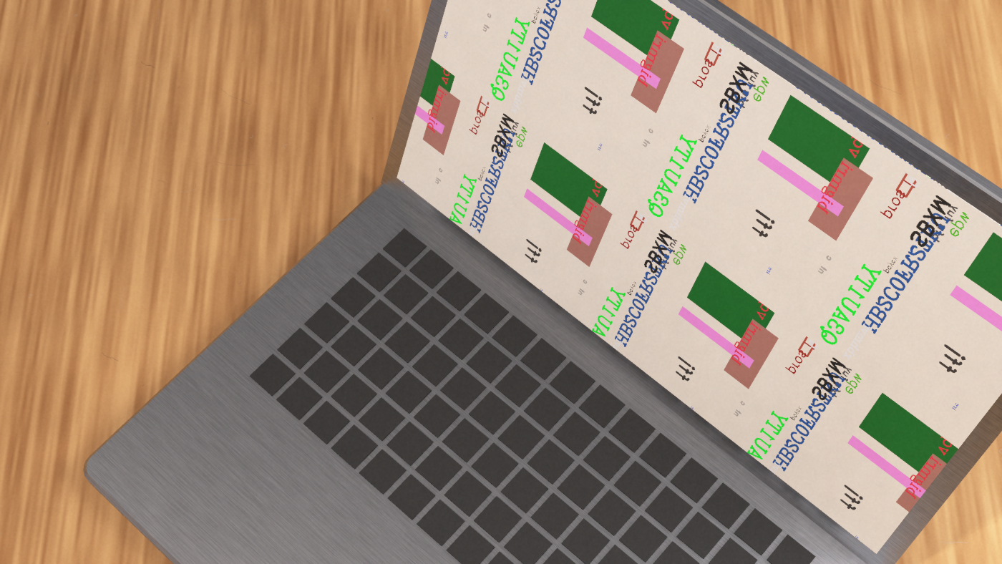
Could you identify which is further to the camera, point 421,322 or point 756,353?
point 421,322

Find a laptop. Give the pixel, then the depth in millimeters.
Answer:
[599,321], 697 millimeters

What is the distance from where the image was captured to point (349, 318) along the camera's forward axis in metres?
0.719

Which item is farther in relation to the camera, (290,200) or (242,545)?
(290,200)

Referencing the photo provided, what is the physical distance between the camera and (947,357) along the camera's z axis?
58.2 cm

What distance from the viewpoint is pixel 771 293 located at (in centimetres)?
62.4

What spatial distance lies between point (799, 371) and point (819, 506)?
0.234ft

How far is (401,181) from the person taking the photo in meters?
0.746

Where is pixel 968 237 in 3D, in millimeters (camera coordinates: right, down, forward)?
(181, -17, 553)

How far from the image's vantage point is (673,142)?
2.042 ft

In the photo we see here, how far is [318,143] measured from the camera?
781 millimetres

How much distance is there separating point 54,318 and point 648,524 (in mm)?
322

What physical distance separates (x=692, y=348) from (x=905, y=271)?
0.400ft

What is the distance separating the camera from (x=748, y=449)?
67.2cm

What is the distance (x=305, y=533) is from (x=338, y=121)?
23.8 cm

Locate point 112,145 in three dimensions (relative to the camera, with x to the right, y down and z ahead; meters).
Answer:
(-0.213, -0.075, 0.783)

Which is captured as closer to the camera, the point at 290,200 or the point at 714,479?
the point at 714,479

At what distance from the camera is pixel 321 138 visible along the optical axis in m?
0.782
